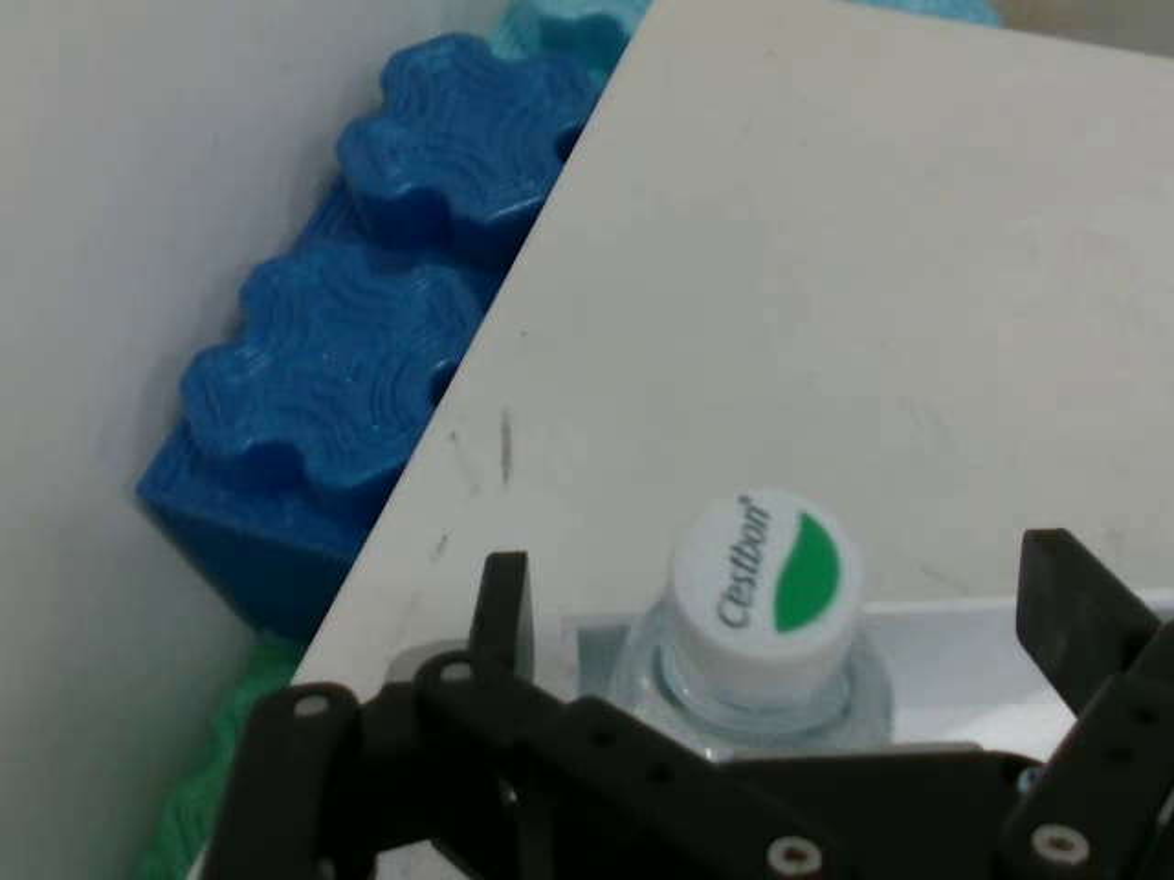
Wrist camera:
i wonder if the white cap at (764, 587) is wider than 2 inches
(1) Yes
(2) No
2

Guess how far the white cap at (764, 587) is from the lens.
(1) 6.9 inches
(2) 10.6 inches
1

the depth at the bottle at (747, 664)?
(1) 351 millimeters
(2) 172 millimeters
2

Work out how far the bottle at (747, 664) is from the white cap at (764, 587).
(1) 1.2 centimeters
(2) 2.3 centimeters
1

